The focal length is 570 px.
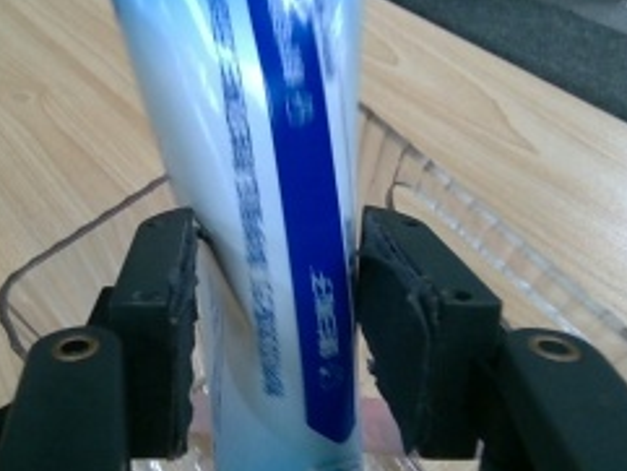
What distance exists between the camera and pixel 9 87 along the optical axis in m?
0.292

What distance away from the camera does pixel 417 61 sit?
12.27 inches

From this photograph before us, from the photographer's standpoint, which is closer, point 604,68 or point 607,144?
point 607,144

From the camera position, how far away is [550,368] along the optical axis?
0.071 m

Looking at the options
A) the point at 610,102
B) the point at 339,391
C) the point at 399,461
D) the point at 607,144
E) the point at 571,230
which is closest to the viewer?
the point at 339,391

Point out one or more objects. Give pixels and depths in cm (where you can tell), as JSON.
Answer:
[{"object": "tube", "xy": [269, 105], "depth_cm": 8.3}, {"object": "clear plastic tray", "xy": [443, 204]}]

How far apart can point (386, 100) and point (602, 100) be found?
104.4 cm

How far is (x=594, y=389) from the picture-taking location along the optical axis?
0.068 metres

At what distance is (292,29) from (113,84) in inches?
9.70

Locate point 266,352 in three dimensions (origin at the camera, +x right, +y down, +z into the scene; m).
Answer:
(-0.008, 0.019, 0.093)

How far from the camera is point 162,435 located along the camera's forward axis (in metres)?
0.075

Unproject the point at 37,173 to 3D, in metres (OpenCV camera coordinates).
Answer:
(-0.135, -0.031, 0.259)

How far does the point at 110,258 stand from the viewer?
11.7 centimetres

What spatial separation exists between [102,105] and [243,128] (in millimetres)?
233

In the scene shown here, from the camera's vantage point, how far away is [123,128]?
278 millimetres

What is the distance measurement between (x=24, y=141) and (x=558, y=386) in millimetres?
275

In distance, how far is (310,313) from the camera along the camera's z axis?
0.092 m

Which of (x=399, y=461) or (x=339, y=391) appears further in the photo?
(x=399, y=461)
